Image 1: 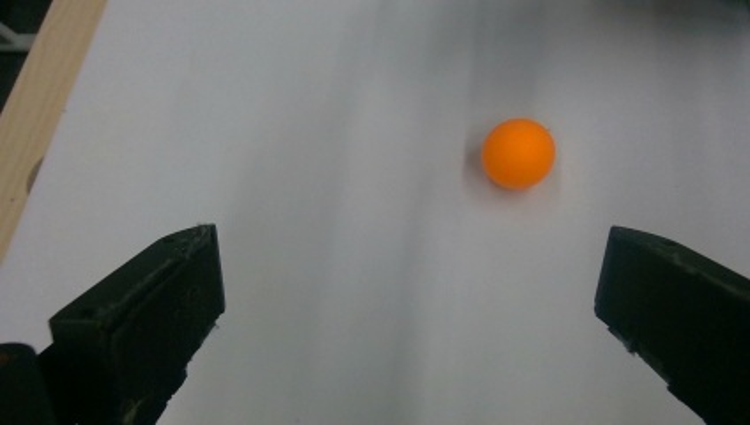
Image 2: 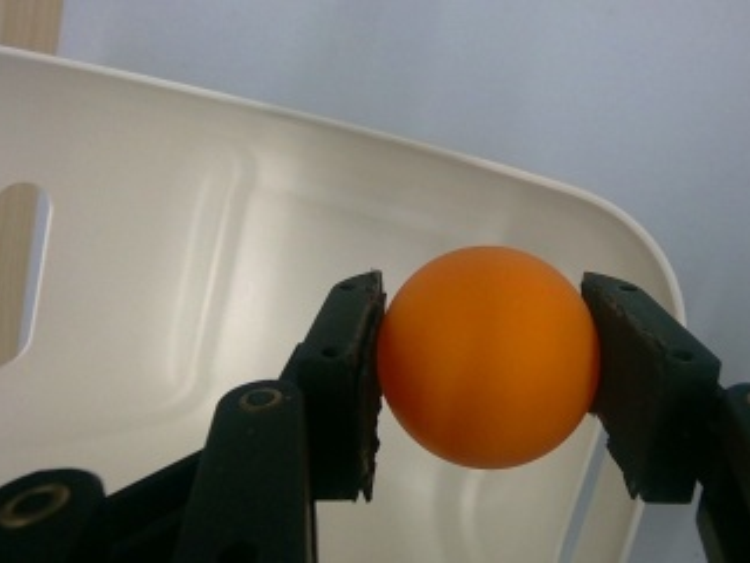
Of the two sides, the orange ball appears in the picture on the right.
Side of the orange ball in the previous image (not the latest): right.
